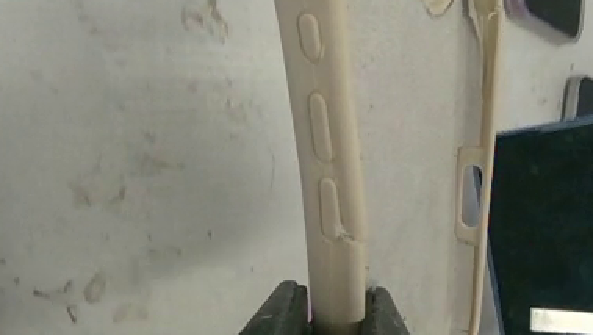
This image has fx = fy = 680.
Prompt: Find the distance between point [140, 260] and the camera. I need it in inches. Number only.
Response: 9.5

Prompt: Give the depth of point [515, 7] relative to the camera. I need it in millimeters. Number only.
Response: 378

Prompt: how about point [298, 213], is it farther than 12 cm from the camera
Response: yes

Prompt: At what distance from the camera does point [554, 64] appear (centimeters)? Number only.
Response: 41.7

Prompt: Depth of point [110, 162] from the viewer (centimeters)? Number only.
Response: 23.6

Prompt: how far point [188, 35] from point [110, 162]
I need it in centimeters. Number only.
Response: 5.5

